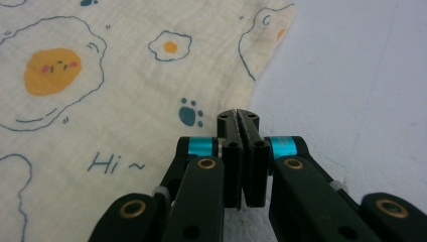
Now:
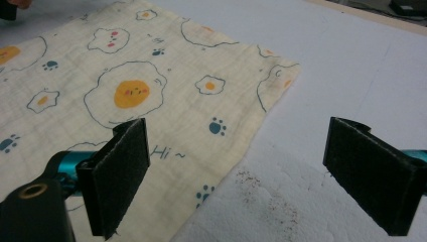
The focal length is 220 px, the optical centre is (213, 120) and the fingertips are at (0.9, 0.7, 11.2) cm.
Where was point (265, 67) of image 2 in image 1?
[247, 12]
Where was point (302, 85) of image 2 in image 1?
[300, 35]
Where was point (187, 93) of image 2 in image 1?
[139, 61]
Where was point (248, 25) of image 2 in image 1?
out of view
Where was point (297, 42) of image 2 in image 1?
out of view
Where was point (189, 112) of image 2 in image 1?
[146, 93]
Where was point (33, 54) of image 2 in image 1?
out of view
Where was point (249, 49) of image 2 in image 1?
out of view
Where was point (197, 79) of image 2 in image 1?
[151, 38]
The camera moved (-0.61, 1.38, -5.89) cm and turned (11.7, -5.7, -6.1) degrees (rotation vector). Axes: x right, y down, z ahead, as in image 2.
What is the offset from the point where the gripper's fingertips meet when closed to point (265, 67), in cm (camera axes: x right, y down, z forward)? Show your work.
Same point in image 1: (247, 12)
Lens distortion: small
Without the rotation = (247, 12) rotated by (-11.7, 5.7, 6.1) degrees = (275, 67)
Disparity in x = 275 - 265 = 10 px
Pixels from centre = 275 - 213 = 62 px
Depth = (focal length * move right - pixels from centre * move ahead) / disparity = (220 * (-0.61) - 62 * (-5.89)) / 10 = (-134.2 - (-365.18)) / 10 = 230.98 / 10 = 23.1 cm
Right of the camera = (x - centre x) * depth / focal length = (265 - 213) * 23.1 / 220 = 5.5 cm
Down from the camera = (y - centre y) * depth / focal length = (67 - 120) * 23.1 / 220 = -5.6 cm
From the fingertips = (right, down, depth) - fingertips = (5.5, -5.6, 23.1) - (0.9, 0.7, 11.2) = (4.6, -6.3, 11.9) cm
Between the fingers? no
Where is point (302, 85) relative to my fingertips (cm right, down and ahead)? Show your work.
Same point in image 1: (300, 35)
Lens distortion: small
Without the rotation = (300, 35) rotated by (-11.7, 5.7, 6.1) degrees = (327, 91)
Disparity in x = 327 - 302 = 25 px
Pixels from centre = 327 - 213 = 114 px
Depth = (focal length * move right - pixels from centre * move ahead) / disparity = (220 * (-0.61) - 114 * (-5.89)) / 25 = (-134.2 - (-671.46)) / 25 = 537.26 / 25 = 21.5 cm
Right of the camera = (x - centre x) * depth / focal length = (302 - 213) * 21.5 / 220 = 8.7 cm
Down from the camera = (y - centre y) * depth / focal length = (85 - 120) * 21.5 / 220 = -3.4 cm
From the fingertips = (right, down, depth) - fingertips = (8.7, -3.4, 21.5) - (0.9, 0.7, 11.2) = (7.8, -4.1, 10.3) cm
Between the fingers? no
